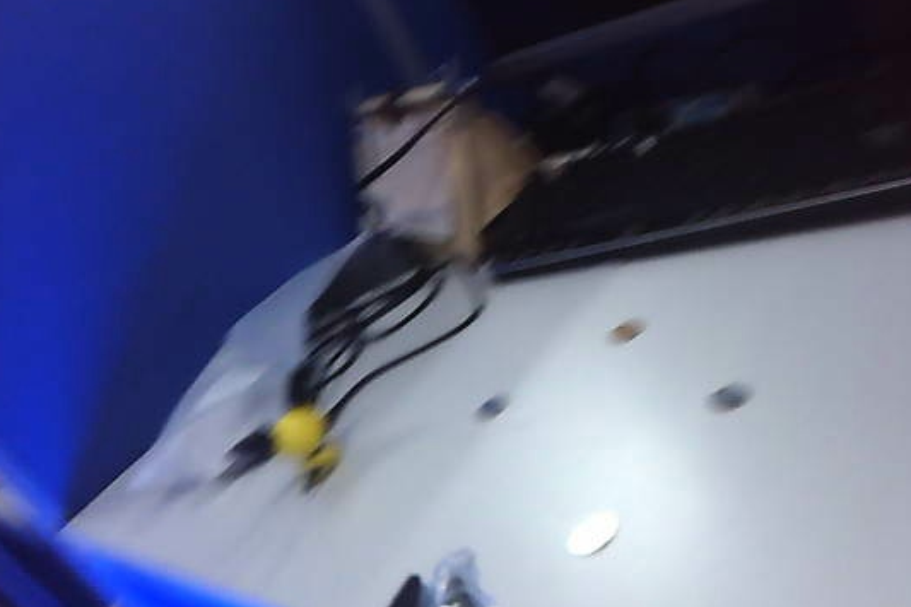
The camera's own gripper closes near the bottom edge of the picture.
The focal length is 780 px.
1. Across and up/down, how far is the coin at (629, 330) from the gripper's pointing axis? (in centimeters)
Right: 8.1 cm; down: 20.2 cm.
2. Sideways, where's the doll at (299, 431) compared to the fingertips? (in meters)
Left: 0.124 m.
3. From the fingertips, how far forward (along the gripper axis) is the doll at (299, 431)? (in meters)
~0.297 m.
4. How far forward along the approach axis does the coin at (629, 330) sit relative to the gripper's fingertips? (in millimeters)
~344 mm.
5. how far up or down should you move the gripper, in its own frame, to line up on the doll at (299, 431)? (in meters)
Down: 0.248 m.
